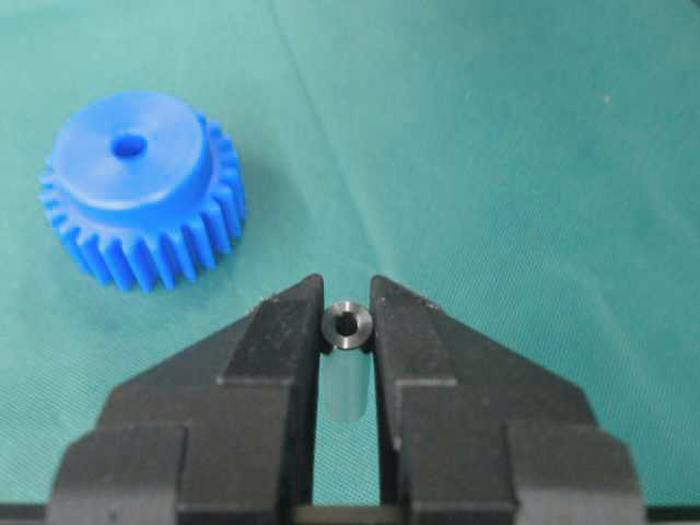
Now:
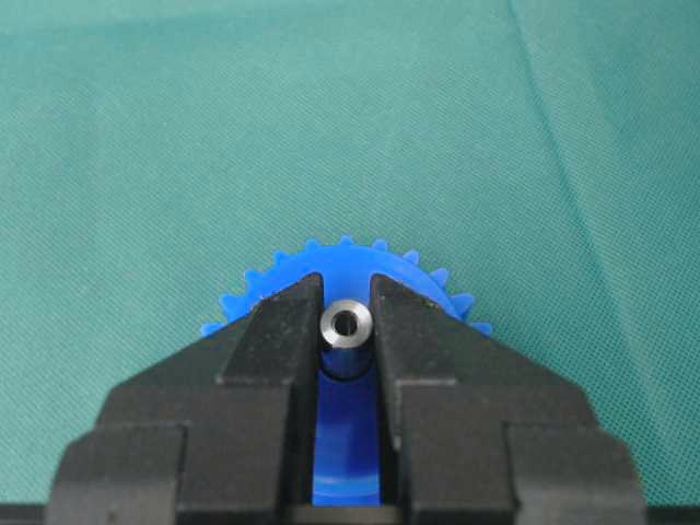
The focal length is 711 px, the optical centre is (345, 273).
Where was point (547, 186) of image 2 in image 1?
[287, 81]
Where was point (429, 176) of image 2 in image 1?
[209, 85]
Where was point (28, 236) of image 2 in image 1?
out of view
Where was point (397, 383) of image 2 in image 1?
on the gripper
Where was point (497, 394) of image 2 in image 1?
on the gripper
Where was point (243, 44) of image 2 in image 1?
[79, 23]
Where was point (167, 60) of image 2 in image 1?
[26, 38]
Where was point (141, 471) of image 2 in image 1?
on the gripper
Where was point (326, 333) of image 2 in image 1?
moved
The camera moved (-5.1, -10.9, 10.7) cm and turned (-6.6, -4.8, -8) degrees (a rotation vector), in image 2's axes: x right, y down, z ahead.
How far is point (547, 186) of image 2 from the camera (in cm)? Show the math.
In image 1: (287, 81)
Lens distortion: small
Without the rotation = (287, 81) rotated by (6.6, 4.8, 8) degrees = (380, -12)
Shift in y = -12 - 186 = -198 px
Pixels from centre = -12 - 273 = -285 px
Depth = (focal length * move down - pixels from centre * move ahead) / shift = (711 * (-10.9) - (-285) * 10.7) / (-198) = (-7749.9 - (-3049.5)) / (-198) = -4700.4 / (-198) = 23.7 cm
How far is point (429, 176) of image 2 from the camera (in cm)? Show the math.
In image 1: (209, 85)
Lens distortion: small
Without the rotation = (209, 85) rotated by (6.6, 4.8, 8) degrees = (300, -17)
Shift in y = -17 - 176 = -193 px
Pixels from centre = -17 - 273 = -290 px
Depth = (focal length * move down - pixels from centre * move ahead) / shift = (711 * (-10.9) - (-290) * 10.7) / (-193) = (-7749.9 - (-3103)) / (-193) = -4646.9 / (-193) = 24.1 cm
